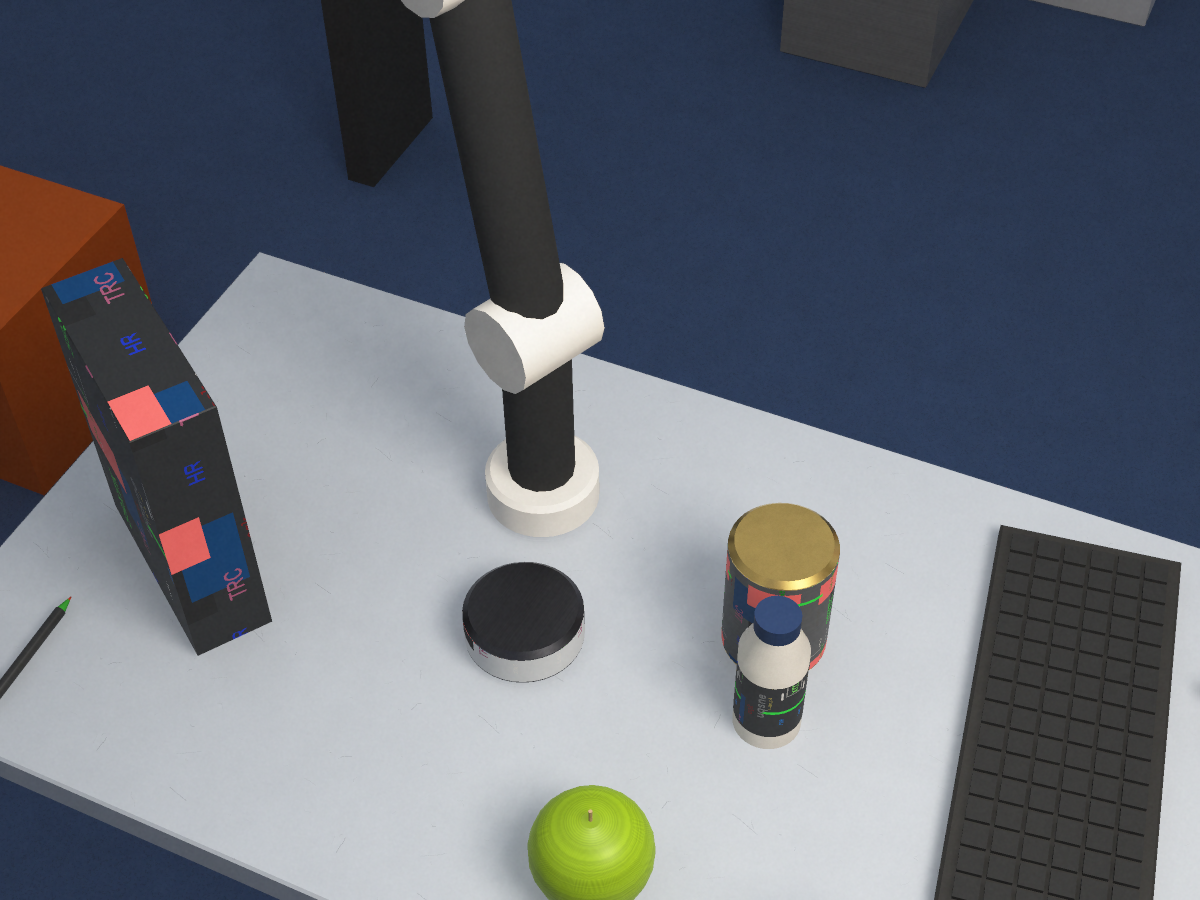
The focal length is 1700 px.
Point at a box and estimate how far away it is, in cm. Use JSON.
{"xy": [160, 452], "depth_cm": 105.4}
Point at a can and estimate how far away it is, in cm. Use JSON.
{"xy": [780, 567], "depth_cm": 111.0}
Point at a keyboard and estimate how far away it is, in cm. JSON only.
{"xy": [1064, 726], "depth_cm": 113.5}
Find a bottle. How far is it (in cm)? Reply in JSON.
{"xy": [771, 675], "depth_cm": 108.3}
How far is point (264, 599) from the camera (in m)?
1.20
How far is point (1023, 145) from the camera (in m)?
2.60
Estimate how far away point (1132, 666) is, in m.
1.17
